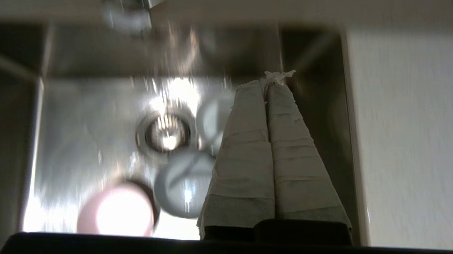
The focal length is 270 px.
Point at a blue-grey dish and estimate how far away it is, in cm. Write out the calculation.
Location: (182, 184)
Opposite edges: (173, 216), (190, 149)
Size in the image = √((190 - 173)² + (216 - 149)²) = 69 px
Real size ≈ 12.1 cm
Distance from the camera = focal length × real size / size in the image = 270 × 12.1 / 69 = 47.3 cm
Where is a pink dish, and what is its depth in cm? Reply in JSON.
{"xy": [115, 212], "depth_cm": 46.5}
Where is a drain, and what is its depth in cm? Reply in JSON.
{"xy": [165, 134], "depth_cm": 50.1}
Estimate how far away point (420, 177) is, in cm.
31.5
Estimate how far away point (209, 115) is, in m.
0.510
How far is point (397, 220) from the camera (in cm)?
30.4
